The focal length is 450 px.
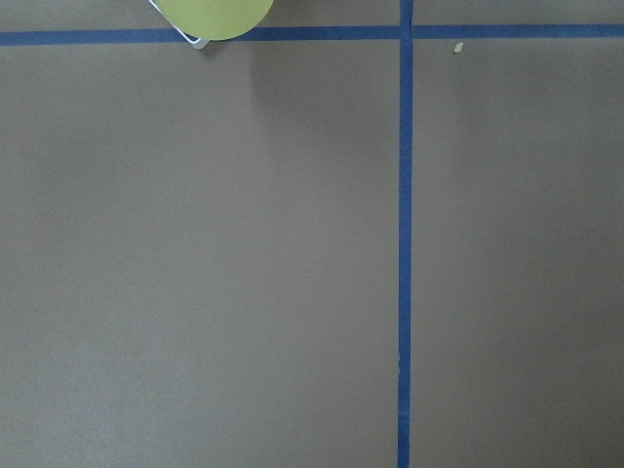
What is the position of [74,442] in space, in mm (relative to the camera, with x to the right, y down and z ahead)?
(-198, 171, 376)

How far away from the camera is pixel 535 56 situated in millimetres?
344

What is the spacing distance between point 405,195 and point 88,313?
0.27 meters

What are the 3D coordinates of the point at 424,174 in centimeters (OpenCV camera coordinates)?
(8.7, -4.9, 35.3)

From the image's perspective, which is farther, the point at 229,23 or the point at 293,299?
the point at 293,299

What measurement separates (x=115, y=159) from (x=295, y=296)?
6.95 inches

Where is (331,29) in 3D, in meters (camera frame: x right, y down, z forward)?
(0.015, -0.156, 0.341)

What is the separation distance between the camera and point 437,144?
35.1 centimetres

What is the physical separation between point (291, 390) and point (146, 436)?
0.13m

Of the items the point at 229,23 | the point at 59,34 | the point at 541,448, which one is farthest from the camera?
the point at 541,448

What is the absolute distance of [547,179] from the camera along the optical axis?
355 millimetres

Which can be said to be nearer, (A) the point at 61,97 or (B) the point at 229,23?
(B) the point at 229,23

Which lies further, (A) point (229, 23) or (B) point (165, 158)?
(B) point (165, 158)

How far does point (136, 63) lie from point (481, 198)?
0.28 m

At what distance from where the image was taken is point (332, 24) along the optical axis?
341mm

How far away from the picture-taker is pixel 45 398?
1.220 feet

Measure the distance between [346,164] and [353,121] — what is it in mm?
33

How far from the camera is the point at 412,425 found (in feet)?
1.24

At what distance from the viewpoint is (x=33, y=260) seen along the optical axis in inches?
14.13

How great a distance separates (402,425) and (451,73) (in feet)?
0.93

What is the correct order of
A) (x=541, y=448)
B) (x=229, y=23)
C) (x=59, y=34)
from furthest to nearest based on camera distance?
(x=541, y=448)
(x=59, y=34)
(x=229, y=23)

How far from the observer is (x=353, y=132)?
0.35m

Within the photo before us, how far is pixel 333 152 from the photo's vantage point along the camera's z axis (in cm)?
35.1
